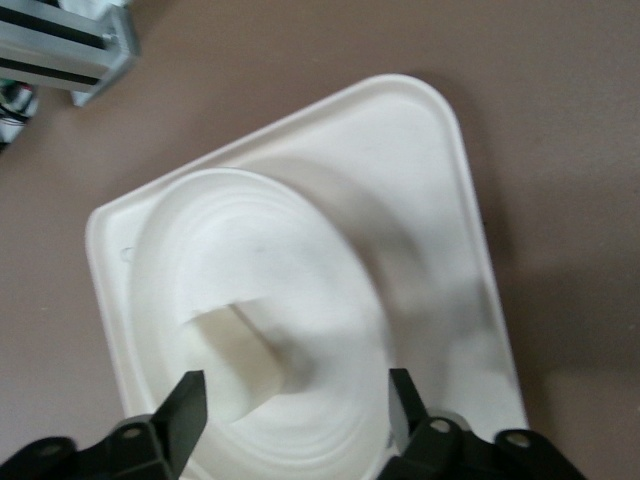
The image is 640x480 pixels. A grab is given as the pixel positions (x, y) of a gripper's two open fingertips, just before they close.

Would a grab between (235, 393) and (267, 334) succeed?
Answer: Yes

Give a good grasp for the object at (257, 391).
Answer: [[208, 302], [277, 411]]

